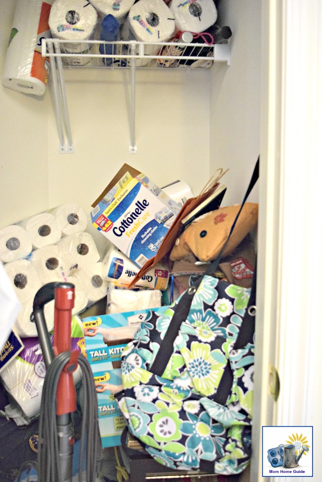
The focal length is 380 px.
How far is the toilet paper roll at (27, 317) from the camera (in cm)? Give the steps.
Edge pixels: (33, 297), (33, 336)
Actual size ≈ 14.2 cm
Size in pixels = 336 − 297 = 39 px
Depth = focal length × actual size ÷ size in pixels = 380 × 14.2 ÷ 39 = 138.4 cm
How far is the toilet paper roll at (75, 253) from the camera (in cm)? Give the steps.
Edge pixels: (60, 258), (95, 245)
Actual size ≈ 15.8 cm
Size in pixels = √((95 − 60)² + (258 − 245)²) = 37 px
Depth = focal length × actual size ÷ size in pixels = 380 × 15.8 ÷ 37 = 162.3 cm
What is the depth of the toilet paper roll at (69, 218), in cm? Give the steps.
Edge pixels: (64, 204), (77, 232)
Actual size ≈ 13.7 cm
Size in pixels = √((77 − 64)² + (232 − 204)²) = 31 px
Depth = focal length × actual size ÷ size in pixels = 380 × 13.7 ÷ 31 = 167.9 cm
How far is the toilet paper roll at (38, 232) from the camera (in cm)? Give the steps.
Edge pixels: (29, 237), (58, 222)
Actual size ≈ 13.1 cm
Size in pixels = √((58 − 29)² + (237 − 222)²) = 33 px
Depth = focal length × actual size ÷ size in pixels = 380 × 13.1 ÷ 33 = 150.8 cm
